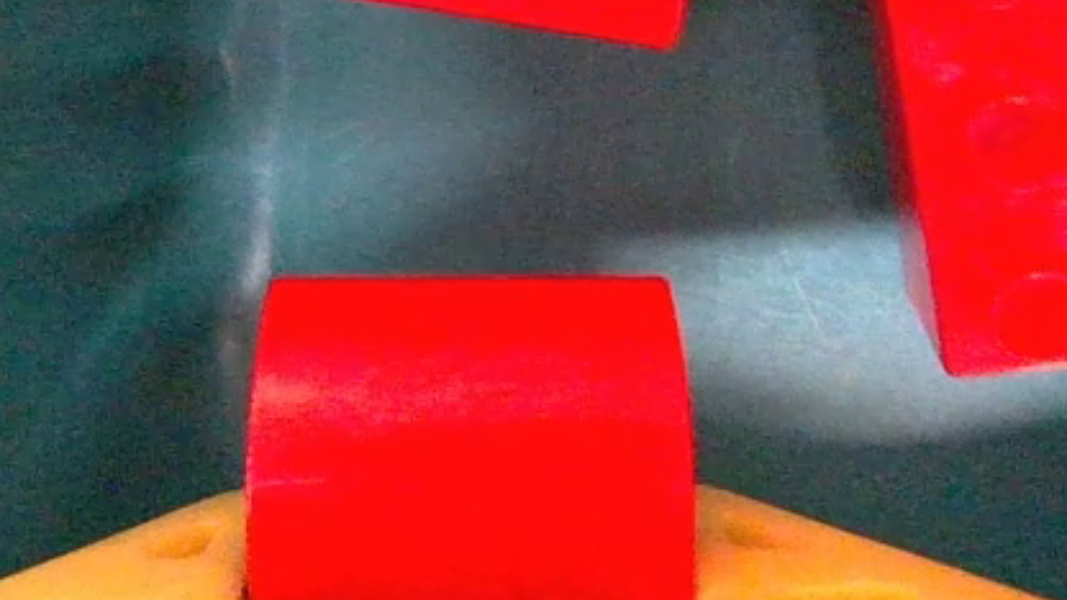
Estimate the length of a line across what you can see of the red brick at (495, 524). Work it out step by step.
Actual span: about 3.2 cm
Opposite edges: (247, 524), (696, 524)
Span in the image = 696 - 247 = 449 px
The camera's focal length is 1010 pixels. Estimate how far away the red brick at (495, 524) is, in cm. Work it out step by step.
Distance from the camera = focal length * actual span / span in the image = 1010 * 3.2 / 449 = 7.2 cm
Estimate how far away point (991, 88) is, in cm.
8.7
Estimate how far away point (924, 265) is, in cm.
9.5
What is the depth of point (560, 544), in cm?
7.1
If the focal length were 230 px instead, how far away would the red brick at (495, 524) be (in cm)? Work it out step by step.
Distance from the camera = focal length * actual span / span in the image = 230 * 3.2 / 449 = 1.6 cm
